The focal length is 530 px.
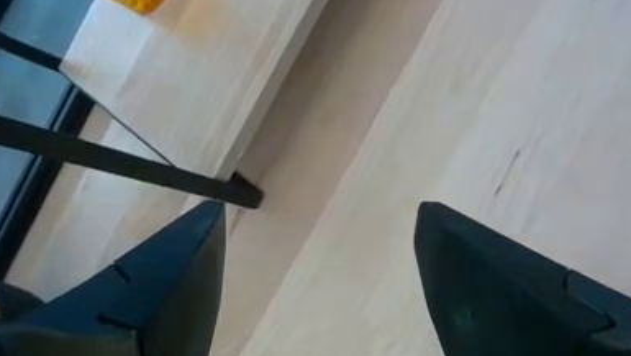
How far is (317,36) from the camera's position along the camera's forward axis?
320mm

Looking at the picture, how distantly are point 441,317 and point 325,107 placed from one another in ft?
0.725

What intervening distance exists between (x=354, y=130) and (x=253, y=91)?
0.060 metres

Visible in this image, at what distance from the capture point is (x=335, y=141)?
29.9 centimetres

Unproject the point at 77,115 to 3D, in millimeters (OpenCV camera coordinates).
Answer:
(-201, -53, 430)

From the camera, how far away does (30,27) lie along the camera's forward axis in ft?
7.257

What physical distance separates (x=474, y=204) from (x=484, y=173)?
1.5 centimetres

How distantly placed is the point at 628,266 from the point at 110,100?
30.0 centimetres

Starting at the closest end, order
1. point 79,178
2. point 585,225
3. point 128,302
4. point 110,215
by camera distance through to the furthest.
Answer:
point 128,302 < point 585,225 < point 110,215 < point 79,178

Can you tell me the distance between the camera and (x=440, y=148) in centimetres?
26.7

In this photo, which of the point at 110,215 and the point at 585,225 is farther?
the point at 110,215

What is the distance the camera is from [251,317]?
1.000ft

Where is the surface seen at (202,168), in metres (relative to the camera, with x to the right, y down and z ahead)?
(-0.062, -0.006, 0.286)

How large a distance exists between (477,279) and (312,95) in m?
0.241

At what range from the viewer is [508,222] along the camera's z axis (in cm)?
24.4

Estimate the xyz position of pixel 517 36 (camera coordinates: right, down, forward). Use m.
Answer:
(0.096, -0.068, 0.258)

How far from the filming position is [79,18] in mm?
1992

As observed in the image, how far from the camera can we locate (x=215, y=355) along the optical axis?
31.3 cm

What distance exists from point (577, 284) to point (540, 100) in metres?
0.193

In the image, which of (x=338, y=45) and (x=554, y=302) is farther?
(x=338, y=45)

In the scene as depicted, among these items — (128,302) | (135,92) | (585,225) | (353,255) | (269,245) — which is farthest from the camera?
(135,92)

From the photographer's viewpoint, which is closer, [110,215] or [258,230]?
[258,230]

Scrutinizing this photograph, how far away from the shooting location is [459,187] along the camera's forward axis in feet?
0.846
